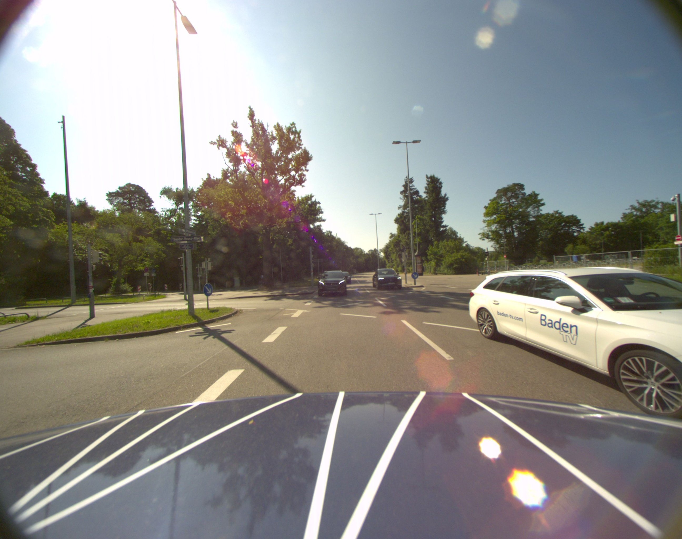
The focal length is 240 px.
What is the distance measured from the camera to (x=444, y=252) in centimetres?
4643

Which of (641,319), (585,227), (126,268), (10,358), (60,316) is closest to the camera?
(641,319)

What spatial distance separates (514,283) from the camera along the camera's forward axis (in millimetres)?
4415

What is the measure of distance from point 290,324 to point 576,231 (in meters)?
101

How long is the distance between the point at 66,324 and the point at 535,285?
53.8 ft

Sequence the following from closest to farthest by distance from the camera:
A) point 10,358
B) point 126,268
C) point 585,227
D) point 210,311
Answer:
point 10,358, point 210,311, point 126,268, point 585,227

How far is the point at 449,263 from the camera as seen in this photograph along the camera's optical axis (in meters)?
43.5

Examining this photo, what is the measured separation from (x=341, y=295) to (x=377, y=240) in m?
31.3

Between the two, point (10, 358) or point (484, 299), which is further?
point (10, 358)

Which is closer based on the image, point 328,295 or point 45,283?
point 328,295

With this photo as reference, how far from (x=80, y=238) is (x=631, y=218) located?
141m

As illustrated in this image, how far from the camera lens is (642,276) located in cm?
1854

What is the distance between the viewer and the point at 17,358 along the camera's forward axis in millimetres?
5830

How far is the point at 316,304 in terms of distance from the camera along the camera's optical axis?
1235 cm

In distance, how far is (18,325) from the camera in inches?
427

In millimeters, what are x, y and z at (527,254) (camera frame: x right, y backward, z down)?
(44707, -57667, -4221)

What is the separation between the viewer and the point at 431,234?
195ft

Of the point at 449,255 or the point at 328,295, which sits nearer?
the point at 328,295

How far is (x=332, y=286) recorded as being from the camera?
14.4 m

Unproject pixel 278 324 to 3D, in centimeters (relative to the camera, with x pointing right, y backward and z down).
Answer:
(-206, -778, 170)

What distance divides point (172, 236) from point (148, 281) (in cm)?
814

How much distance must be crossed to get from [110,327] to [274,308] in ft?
19.0

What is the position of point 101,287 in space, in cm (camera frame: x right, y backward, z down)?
(-3827, -3803, 235)
